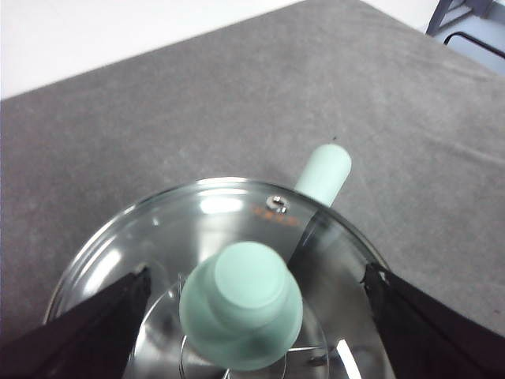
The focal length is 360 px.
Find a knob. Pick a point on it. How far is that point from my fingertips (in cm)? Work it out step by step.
Where the fingertips would meet: pixel (261, 275), depth ≈ 12.3 cm
Knob: pixel (241, 305), depth ≈ 12.3 cm
Forward = object depth - fingertip depth = 12.3 - 12.3 = 0.0 cm
Right of the fingertips ≈ -0.7 cm
Down from the fingertips ≈ 1.0 cm
Straight-line distance = √(forward² + right² + down²) = √(0.0² + (-0.7)² + 1.0²) = 1.2 cm
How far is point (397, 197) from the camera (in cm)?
41.3
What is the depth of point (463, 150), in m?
0.478
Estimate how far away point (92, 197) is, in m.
0.359
